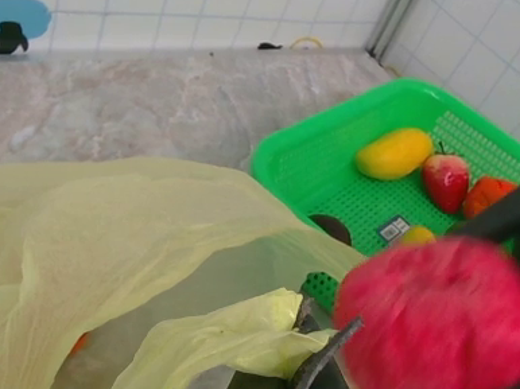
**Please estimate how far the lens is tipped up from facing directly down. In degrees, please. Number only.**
49

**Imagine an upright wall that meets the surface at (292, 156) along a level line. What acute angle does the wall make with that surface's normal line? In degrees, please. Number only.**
73

